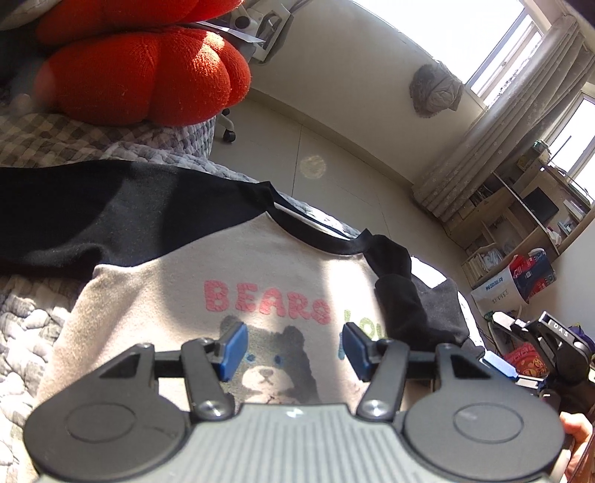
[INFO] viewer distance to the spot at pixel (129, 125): 0.9 feet.
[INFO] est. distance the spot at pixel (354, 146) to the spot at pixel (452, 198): 3.0 feet.
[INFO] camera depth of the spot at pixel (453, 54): 4.7 feet.
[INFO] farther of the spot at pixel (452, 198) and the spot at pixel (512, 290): The spot at pixel (452, 198).
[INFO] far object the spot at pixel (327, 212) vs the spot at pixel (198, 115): The spot at pixel (327, 212).
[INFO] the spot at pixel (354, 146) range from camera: 6.7 feet.
